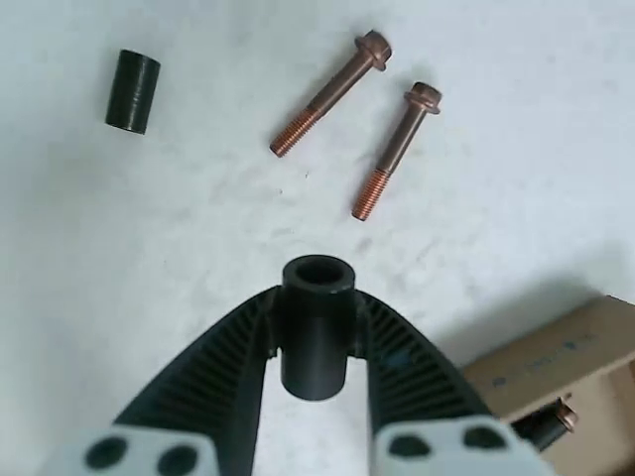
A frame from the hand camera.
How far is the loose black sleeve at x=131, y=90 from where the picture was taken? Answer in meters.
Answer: 0.196
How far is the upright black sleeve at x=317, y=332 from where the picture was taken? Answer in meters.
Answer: 0.119
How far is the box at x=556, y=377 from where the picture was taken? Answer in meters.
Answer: 0.240
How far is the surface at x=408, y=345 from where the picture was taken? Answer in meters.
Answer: 0.107
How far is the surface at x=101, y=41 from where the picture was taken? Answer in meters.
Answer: 0.202
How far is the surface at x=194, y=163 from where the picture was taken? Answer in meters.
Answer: 0.221
